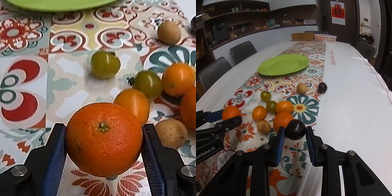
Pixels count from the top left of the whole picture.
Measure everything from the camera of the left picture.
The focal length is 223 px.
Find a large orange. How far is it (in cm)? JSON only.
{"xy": [104, 139], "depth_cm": 10.0}
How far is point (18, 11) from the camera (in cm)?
30.4
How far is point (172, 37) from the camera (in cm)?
24.9
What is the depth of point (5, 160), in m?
0.16
